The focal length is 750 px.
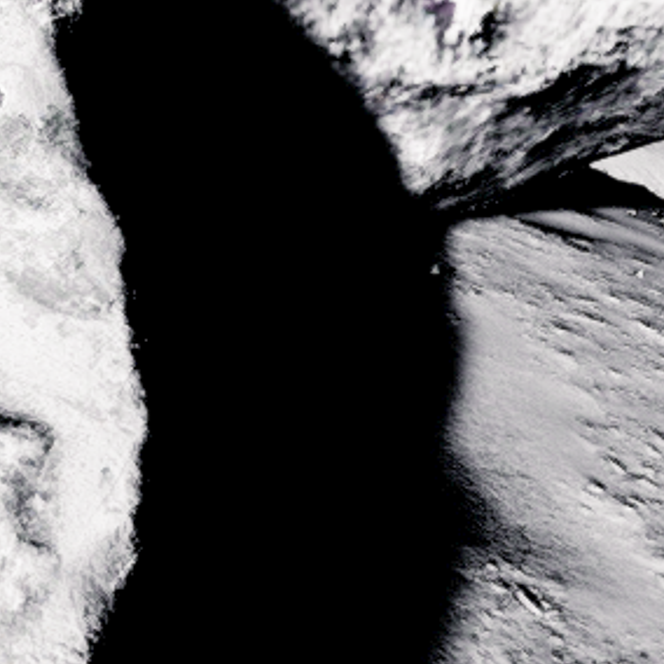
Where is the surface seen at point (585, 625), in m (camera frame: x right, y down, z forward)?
(0.54, 0.63, 1.80)

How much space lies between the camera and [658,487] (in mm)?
2370

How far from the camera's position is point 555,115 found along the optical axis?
136 inches

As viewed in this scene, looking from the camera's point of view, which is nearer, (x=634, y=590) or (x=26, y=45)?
(x=26, y=45)

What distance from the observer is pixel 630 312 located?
375 centimetres

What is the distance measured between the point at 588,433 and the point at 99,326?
6.12 feet

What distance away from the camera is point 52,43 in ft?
4.51

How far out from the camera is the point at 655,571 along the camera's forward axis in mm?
2010

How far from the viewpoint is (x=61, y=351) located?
1.07m

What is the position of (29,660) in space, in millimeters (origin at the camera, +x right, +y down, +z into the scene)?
(-333, 351, 821)

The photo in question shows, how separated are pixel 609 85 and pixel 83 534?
316cm

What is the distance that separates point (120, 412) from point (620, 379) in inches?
94.1

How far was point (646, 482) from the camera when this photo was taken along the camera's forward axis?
238 centimetres

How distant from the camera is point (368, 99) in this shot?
3046mm

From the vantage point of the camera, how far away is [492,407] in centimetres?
255

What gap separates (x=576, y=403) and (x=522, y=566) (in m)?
0.95

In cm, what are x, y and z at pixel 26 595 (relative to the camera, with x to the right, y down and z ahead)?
(-35, 29, 85)

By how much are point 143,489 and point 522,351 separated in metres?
2.23

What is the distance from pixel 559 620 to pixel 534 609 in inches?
2.2
